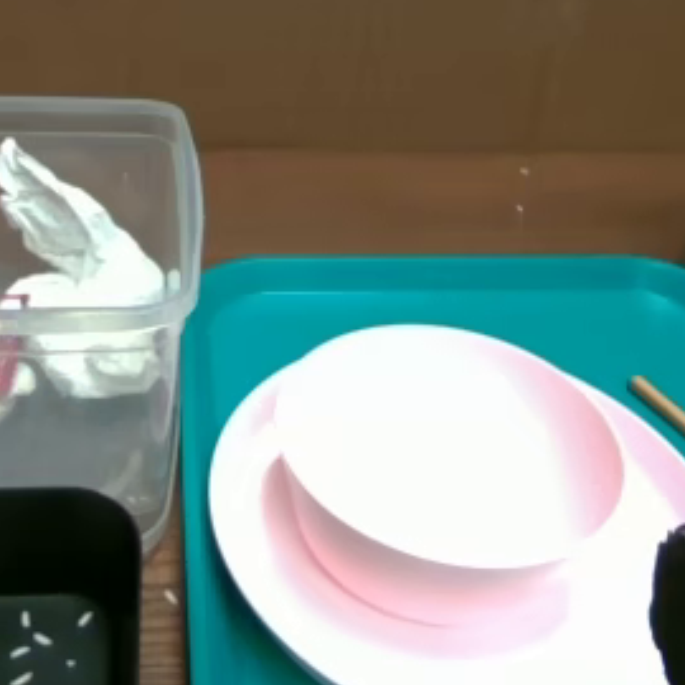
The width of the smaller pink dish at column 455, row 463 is eleven centimetres.
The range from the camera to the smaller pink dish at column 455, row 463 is thirty centimetres.
